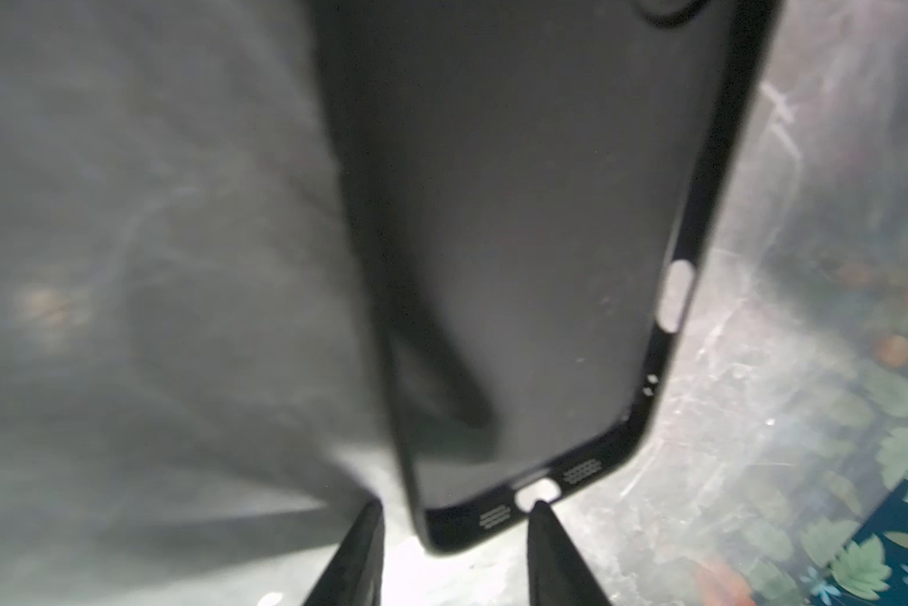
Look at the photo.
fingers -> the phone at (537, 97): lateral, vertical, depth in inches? Estimate: 0.6 inches right, 3.4 inches up and 0.5 inches forward.
